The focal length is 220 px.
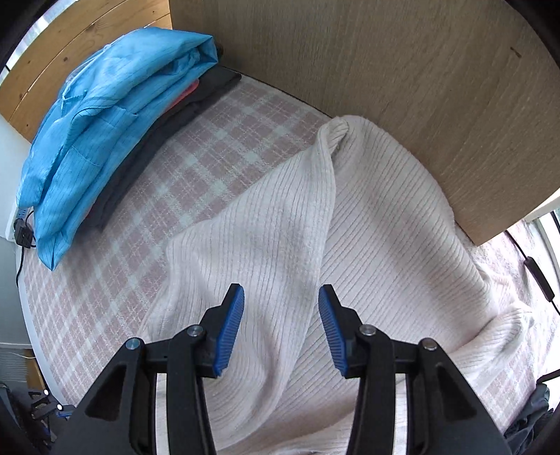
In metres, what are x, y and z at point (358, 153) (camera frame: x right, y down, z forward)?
(0.064, -0.061, 0.162)

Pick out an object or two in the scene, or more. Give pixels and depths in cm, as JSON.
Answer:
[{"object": "sweater", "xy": [368, 244], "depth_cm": 15.0}, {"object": "wooden board", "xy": [402, 86], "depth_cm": 11.0}]

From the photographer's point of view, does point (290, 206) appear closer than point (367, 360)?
No

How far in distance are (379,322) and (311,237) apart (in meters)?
0.078

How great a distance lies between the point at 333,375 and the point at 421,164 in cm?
17.1

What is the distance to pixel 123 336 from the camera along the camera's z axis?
0.151 m

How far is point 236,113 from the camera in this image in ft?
0.680

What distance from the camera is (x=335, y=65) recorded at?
0.450 ft

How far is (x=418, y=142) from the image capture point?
132mm

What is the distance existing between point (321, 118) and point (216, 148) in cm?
10.8

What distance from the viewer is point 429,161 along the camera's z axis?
13.5 cm

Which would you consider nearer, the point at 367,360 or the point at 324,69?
the point at 367,360

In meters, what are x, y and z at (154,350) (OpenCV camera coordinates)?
(-0.051, 0.049, 0.066)

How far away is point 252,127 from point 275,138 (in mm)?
29

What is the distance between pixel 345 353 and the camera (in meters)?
0.066

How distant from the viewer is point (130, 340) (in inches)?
2.49

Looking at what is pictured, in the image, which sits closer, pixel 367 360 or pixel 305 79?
pixel 367 360

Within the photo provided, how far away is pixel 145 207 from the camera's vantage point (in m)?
0.190
